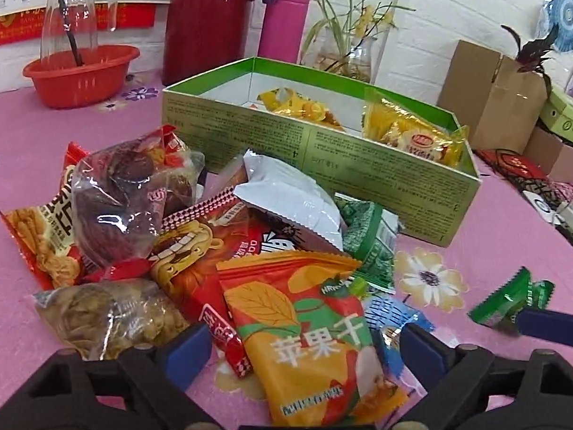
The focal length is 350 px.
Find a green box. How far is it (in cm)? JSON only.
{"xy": [346, 158], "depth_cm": 26.1}
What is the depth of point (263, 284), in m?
0.17
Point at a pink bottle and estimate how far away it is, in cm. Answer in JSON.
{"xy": [284, 16], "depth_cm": 42.8}
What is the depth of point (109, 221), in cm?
15.5
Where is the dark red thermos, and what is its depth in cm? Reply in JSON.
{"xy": [213, 2], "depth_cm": 41.1}
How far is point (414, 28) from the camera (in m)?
0.65
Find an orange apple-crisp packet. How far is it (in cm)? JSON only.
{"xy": [313, 333], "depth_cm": 15.7}
